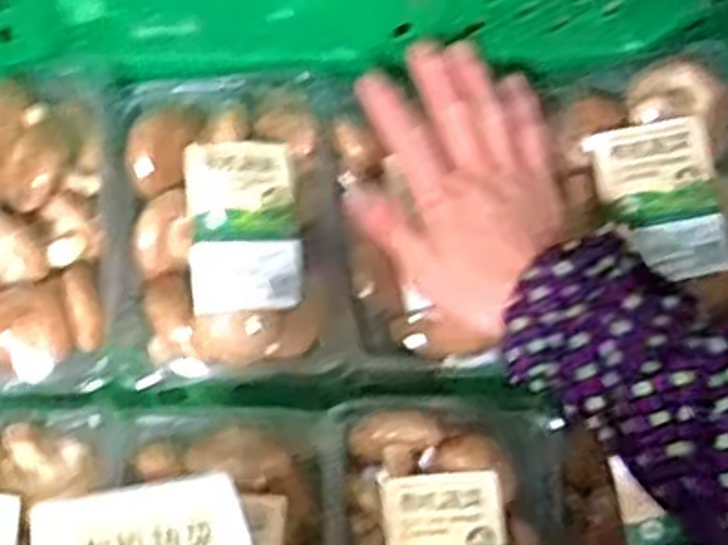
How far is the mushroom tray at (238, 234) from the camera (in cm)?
56.5
